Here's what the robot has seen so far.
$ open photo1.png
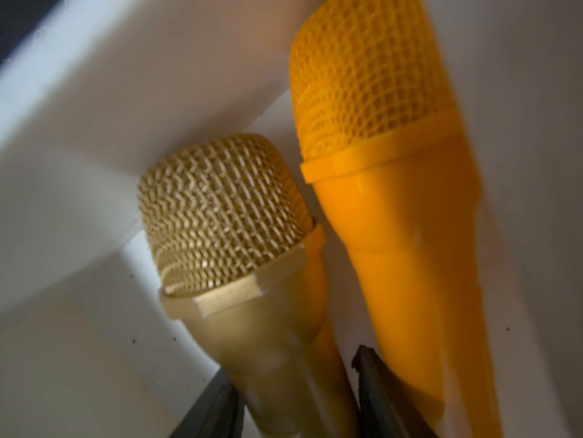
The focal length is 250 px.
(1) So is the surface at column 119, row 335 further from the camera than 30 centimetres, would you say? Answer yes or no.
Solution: No.
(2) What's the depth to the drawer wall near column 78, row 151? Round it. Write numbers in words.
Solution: Five centimetres.
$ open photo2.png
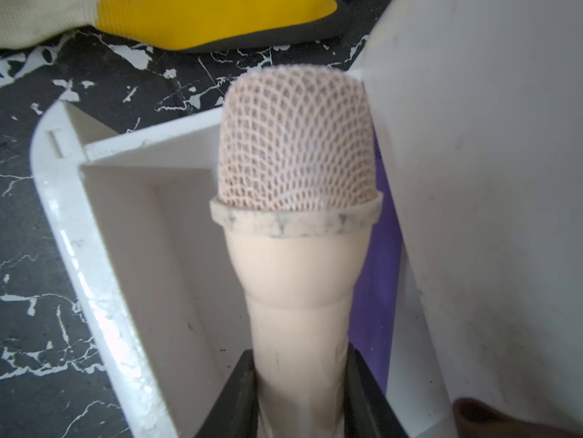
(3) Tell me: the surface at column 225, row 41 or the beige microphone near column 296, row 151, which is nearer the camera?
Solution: The beige microphone near column 296, row 151.
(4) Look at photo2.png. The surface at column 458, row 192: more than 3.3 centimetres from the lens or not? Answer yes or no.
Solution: Yes.
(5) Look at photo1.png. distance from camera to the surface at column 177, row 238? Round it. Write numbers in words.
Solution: Six centimetres.
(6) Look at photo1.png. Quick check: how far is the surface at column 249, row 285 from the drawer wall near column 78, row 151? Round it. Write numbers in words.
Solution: Five centimetres.
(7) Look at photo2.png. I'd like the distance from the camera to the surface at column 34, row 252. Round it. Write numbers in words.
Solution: Fifteen centimetres.
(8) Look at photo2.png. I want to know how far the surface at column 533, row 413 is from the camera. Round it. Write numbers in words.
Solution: Seven centimetres.
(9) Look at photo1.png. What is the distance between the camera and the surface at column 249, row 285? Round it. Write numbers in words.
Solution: Six centimetres.
